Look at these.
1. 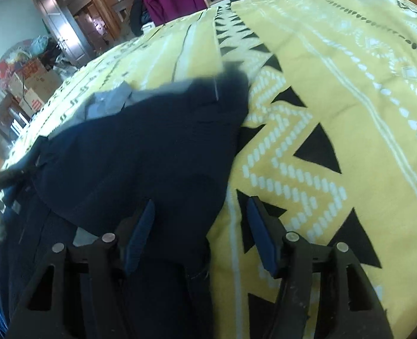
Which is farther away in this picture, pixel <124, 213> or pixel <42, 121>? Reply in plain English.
Of the two, pixel <124, 213> and pixel <42, 121>, the farther is pixel <42, 121>.
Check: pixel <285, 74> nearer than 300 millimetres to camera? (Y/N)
Y
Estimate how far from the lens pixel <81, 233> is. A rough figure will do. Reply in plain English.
Pixel <81, 233> lies at roughly 133 millimetres from the camera.
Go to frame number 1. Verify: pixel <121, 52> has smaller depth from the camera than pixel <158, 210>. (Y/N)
N
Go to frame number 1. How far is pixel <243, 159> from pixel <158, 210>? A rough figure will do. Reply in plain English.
The Euclidean distance from pixel <243, 159> to pixel <158, 210> measures 71 millimetres.
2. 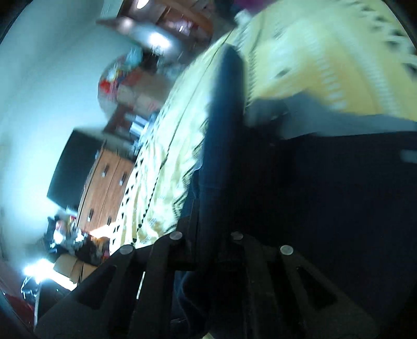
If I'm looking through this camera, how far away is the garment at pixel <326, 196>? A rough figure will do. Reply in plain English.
The garment at pixel <326, 196> lies at roughly 104 millimetres from the camera.
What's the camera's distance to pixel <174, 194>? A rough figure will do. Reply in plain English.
Pixel <174, 194> appears at a camera distance of 375 millimetres.
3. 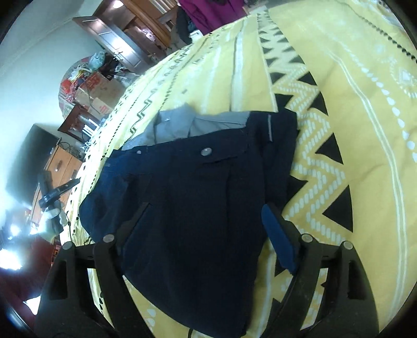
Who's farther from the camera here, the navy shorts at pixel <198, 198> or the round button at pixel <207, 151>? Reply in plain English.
For the navy shorts at pixel <198, 198> versus the round button at pixel <207, 151>, the deeper object is the round button.
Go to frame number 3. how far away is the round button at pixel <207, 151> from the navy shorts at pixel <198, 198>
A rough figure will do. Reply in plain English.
Straight-line distance, the navy shorts at pixel <198, 198> to the round button at pixel <207, 151>: 72 millimetres.
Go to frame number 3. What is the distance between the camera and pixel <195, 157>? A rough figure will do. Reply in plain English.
The z-distance from the camera to pixel <195, 157> is 242 millimetres.
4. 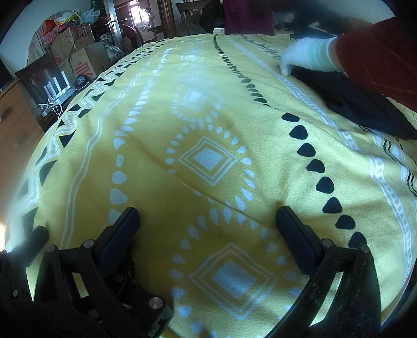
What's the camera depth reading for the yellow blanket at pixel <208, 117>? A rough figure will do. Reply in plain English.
From the lens, the yellow blanket at pixel <208, 117> is about 171 millimetres away.
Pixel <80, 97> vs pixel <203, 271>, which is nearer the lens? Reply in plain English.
In this photo, of pixel <80, 97> and pixel <203, 271>, the one closer to the camera is pixel <203, 271>.
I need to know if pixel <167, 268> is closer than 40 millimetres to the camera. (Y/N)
N
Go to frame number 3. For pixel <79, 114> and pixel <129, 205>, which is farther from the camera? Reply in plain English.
Of pixel <79, 114> and pixel <129, 205>, the more distant from the viewpoint is pixel <79, 114>.
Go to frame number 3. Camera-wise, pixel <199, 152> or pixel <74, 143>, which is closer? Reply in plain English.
Of pixel <199, 152> and pixel <74, 143>, the camera is closer to pixel <199, 152>.
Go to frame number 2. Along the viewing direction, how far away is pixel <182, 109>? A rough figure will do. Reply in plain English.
The scene depth at pixel <182, 109> is 632 millimetres.
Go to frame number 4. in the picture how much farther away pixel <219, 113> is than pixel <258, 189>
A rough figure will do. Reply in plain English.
The distance from the camera to pixel <219, 113> exceeds that to pixel <258, 189> by 61 millimetres.
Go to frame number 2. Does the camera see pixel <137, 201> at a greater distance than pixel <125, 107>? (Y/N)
N
